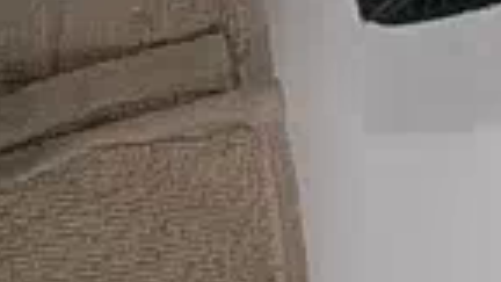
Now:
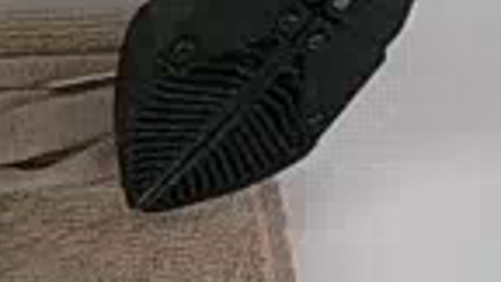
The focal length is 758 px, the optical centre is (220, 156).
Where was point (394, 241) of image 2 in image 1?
[404, 161]
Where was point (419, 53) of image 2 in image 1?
out of view
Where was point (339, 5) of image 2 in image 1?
moved
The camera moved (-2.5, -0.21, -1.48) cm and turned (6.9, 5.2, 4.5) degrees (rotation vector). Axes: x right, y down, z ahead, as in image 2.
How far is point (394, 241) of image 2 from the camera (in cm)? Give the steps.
In image 1: (404, 161)
Lens distortion: small
With the camera's turn undone = (404, 161) rotated by (-6.9, -5.2, -4.5) degrees = (337, 240)
Parallax in x = 337 - 394 = -57 px
Pixels from centre = 337 - 220 = 117 px
Depth = (focal length * move right - pixels from centre * move ahead) / parallax = (758 * (-2.5) - 117 * (-1.48)) / (-57) = (-1895 - (-173.16)) / (-57) = -1721.84 / (-57) = 30.2 cm
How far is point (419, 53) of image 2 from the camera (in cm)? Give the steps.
In image 1: out of view, so can't triangulate
Estimated depth ≈ 29.9 cm
